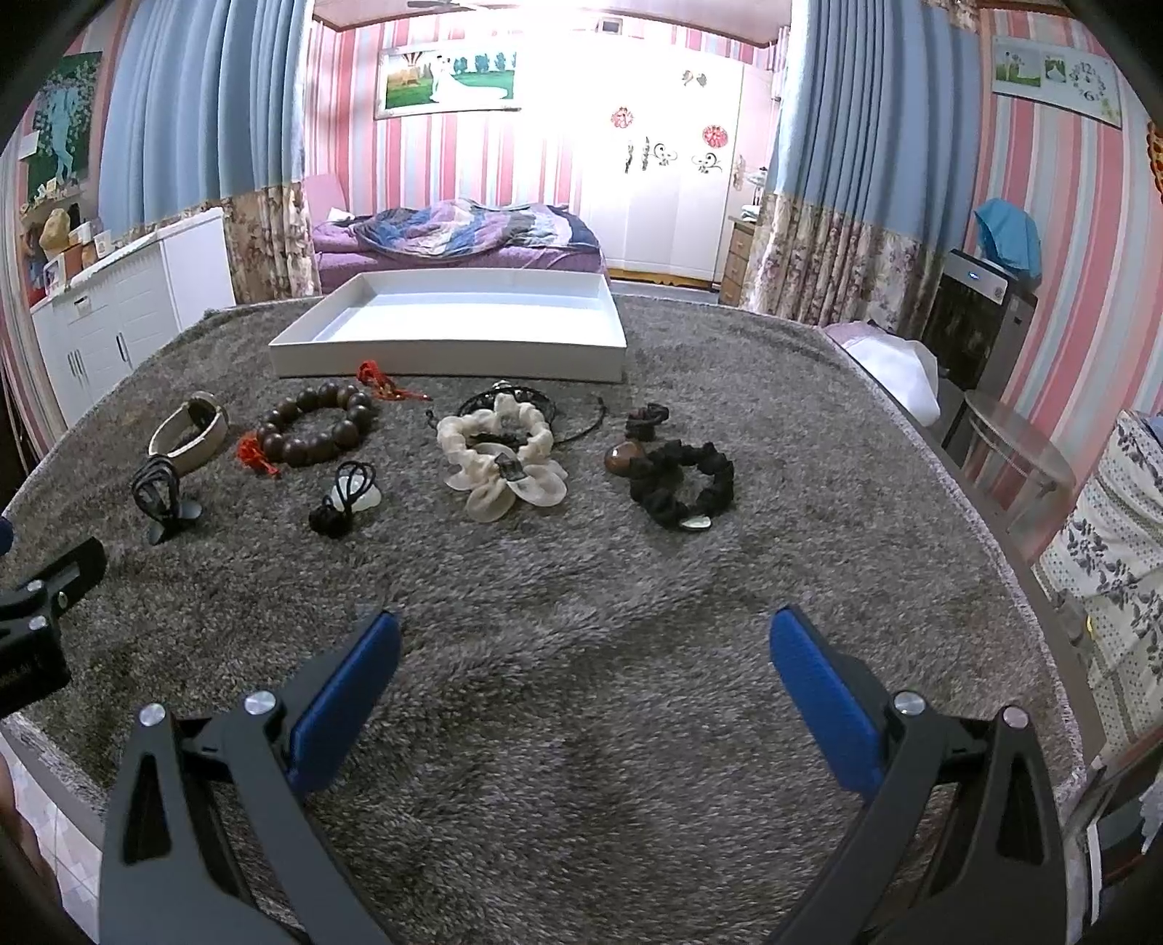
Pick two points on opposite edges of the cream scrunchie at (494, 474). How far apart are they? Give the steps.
Actual size ≈ 6.7 cm
Opposite edges: (446, 479), (553, 440)
Size in pixels = √((553 - 446)² + (479 - 440)²) = 114 px
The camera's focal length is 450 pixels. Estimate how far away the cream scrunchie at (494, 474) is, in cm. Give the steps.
Distance = focal length × actual size / size in pixels = 450 × 6.7 / 114 = 26.4 cm
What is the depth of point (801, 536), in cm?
25.5
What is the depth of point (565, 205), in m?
3.441
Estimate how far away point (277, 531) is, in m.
0.217
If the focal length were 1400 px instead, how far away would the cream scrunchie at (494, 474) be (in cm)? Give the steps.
Distance = focal length × actual size / size in pixels = 1400 × 6.7 / 114 = 82.3 cm
